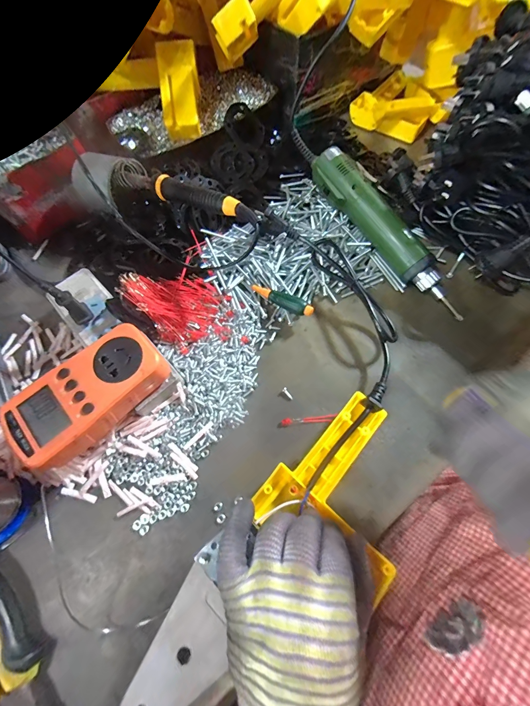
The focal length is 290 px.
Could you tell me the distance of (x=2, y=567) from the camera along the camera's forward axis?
234 millimetres

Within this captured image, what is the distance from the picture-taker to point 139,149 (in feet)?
1.198

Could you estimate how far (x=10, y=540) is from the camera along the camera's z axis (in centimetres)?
24.7

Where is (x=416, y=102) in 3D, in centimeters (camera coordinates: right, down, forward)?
(22.7, -37.5, 43.2)

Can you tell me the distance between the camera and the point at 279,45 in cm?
38.0

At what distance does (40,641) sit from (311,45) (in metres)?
0.668

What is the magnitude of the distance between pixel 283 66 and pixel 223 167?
16.4 centimetres

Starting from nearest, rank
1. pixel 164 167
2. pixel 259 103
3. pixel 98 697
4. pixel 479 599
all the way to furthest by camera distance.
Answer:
pixel 479 599 → pixel 98 697 → pixel 164 167 → pixel 259 103

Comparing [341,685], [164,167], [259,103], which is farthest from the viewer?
[259,103]

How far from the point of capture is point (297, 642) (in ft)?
0.492

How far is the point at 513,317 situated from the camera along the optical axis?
0.330 meters

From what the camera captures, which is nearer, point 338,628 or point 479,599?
point 338,628

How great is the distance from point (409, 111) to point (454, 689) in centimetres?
62.5

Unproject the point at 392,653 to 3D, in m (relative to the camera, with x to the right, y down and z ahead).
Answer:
(0.088, 0.207, 0.198)

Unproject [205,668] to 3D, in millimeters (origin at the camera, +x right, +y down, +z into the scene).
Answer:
(-39, 208, 190)

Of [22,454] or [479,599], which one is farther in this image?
[22,454]

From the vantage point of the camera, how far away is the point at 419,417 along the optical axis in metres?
0.283

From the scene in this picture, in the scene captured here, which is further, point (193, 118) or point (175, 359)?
point (193, 118)

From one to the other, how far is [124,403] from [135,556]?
129mm

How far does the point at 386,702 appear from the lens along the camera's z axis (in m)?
0.179

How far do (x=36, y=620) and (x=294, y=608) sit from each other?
8.38 inches

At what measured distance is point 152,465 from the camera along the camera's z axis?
266mm

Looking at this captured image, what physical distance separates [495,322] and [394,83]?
0.460 m
